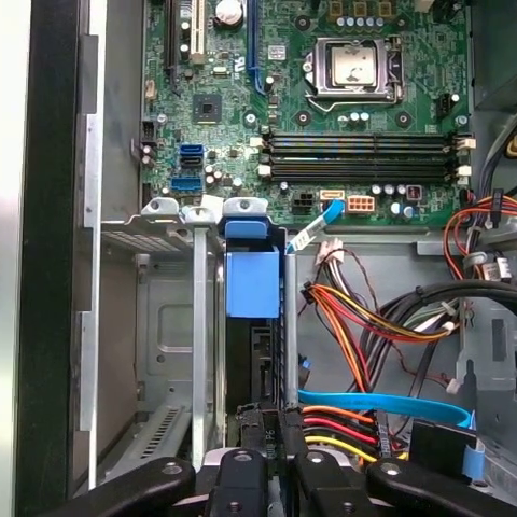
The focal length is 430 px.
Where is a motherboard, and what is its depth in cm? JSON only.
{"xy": [302, 105], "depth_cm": 32.2}
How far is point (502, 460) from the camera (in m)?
0.258
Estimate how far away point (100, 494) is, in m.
0.095
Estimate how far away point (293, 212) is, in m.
0.316
